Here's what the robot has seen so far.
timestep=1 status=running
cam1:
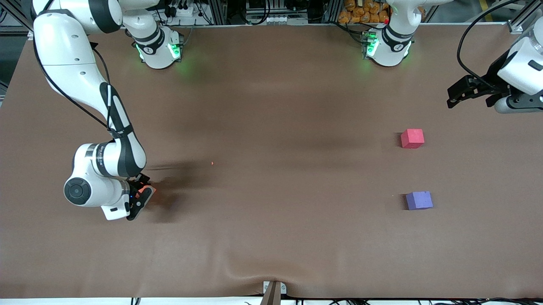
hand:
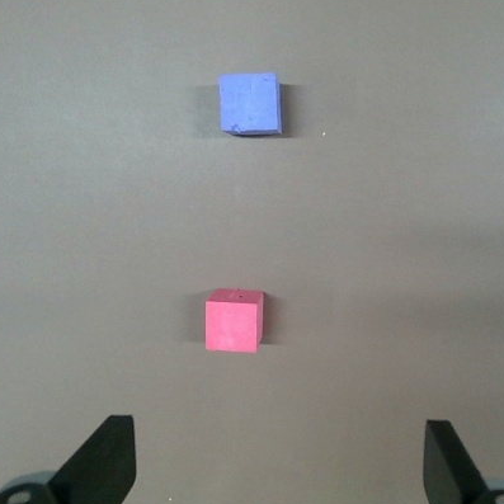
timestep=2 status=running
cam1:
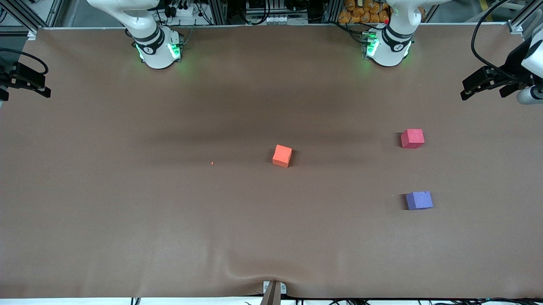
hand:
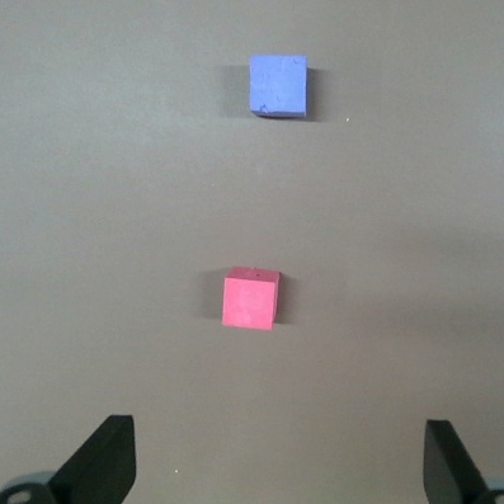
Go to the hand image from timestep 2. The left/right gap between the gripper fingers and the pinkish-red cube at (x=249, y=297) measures 6 centimetres left.
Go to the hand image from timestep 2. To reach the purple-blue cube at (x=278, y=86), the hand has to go left.
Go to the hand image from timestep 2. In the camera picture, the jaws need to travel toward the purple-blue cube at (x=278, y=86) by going up.
